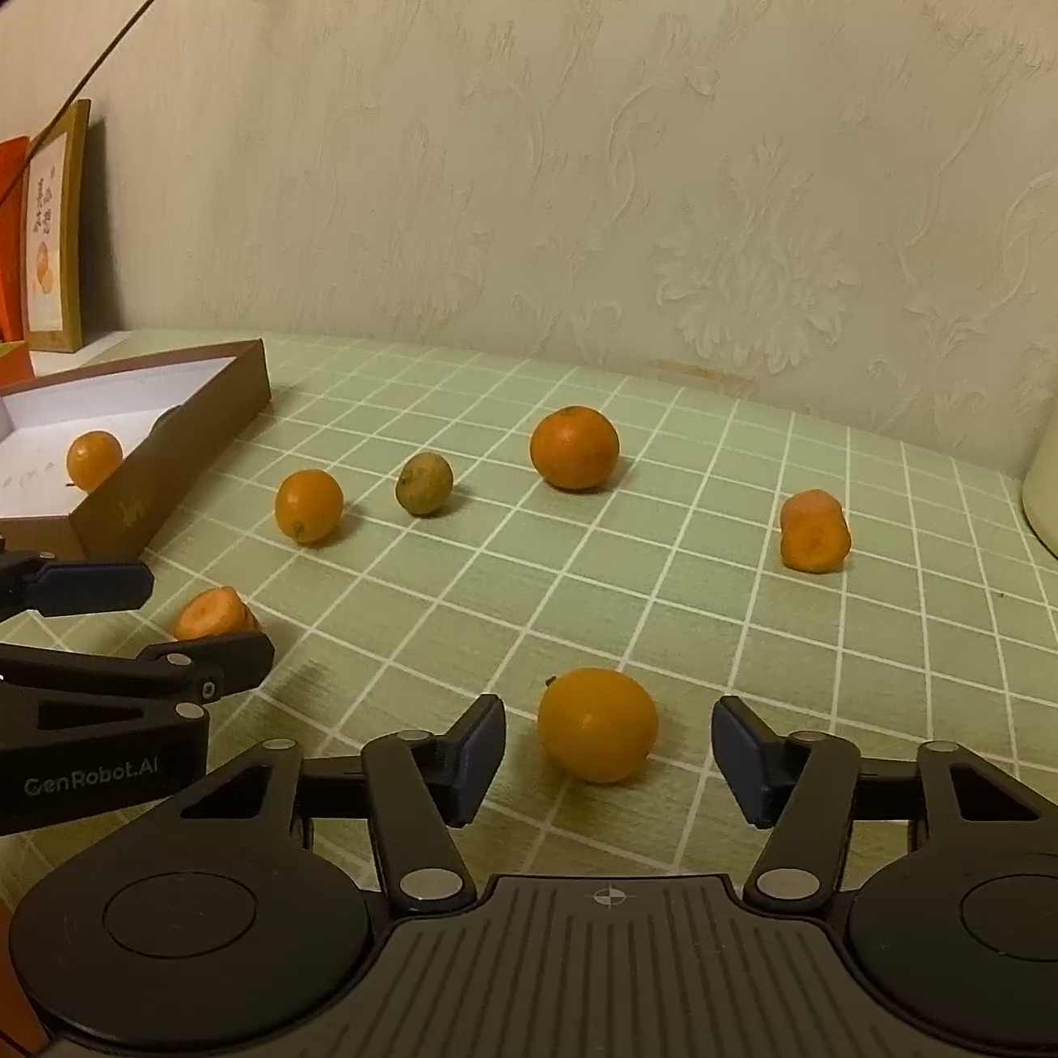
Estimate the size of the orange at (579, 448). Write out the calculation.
Actual size: about 4.3 cm
Edges: (529, 448), (618, 448)
Size in the image = 618 - 529 = 89 px
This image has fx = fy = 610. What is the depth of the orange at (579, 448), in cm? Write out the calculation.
Depth = focal length * actual size / size in the image = 610 * 4.3 / 89 = 29.5 cm
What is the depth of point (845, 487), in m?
0.32
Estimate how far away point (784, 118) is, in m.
0.30
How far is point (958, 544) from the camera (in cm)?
28.5
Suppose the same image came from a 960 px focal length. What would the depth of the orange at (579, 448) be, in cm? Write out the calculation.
Depth = focal length * actual size / size in the image = 960 * 4.3 / 89 = 46.4 cm
